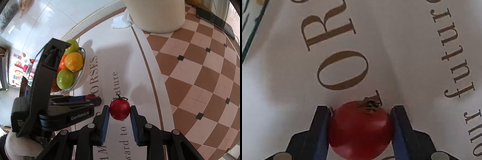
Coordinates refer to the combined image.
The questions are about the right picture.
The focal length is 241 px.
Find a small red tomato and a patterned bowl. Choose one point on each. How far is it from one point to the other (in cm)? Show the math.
Small red tomato: at (361, 130), depth ~ 10.6 cm
Patterned bowl: at (247, 3), depth ~ 11.8 cm
Gap in the image plane ~ 8.7 cm
Depth gap = 11.8 - 10.6 = 1.2 cm
Distance = sqrt(gap in the image plane**2 + depth gap**2) = sqrt(8.7**2 + 1.2**2) = 8.8 cm
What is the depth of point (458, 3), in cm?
13.6
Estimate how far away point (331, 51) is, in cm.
13.5
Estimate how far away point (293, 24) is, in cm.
13.4
